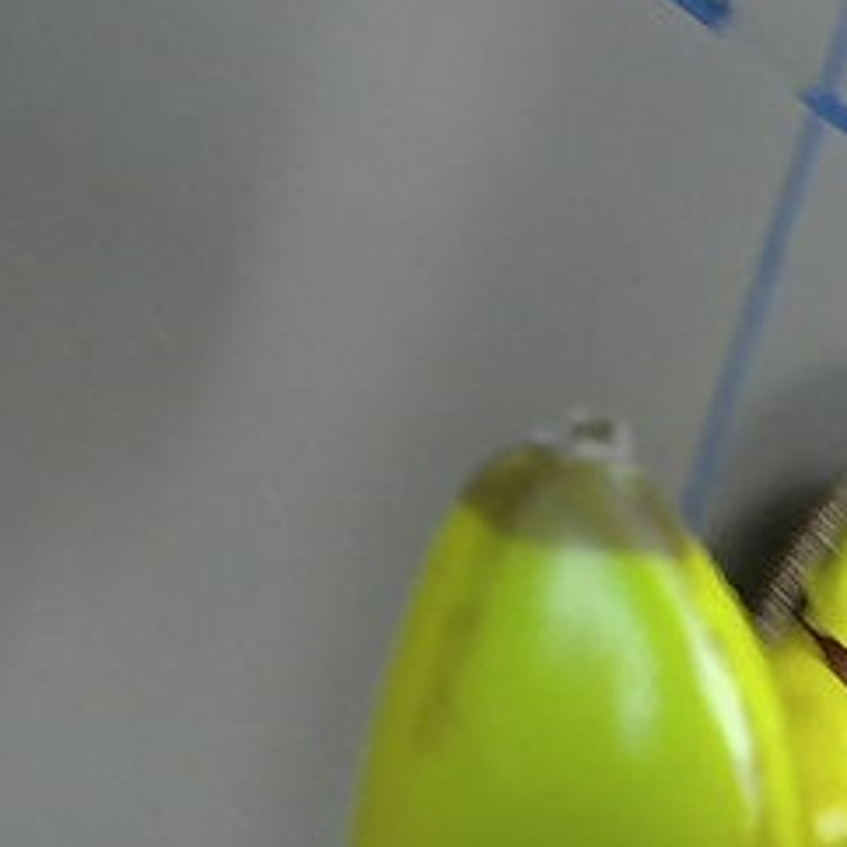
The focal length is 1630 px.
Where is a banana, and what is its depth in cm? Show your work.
Position in the image: (579, 845)
Opposite edges: (369, 754), (785, 754)
Apparent size = 785 - 369 = 416 px
Physical size ~ 4.2 cm
Depth = focal length * physical size / apparent size = 1630 * 4.2 / 416 = 16.5 cm
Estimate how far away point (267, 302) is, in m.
0.444
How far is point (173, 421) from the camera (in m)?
0.428
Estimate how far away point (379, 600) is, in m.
0.509
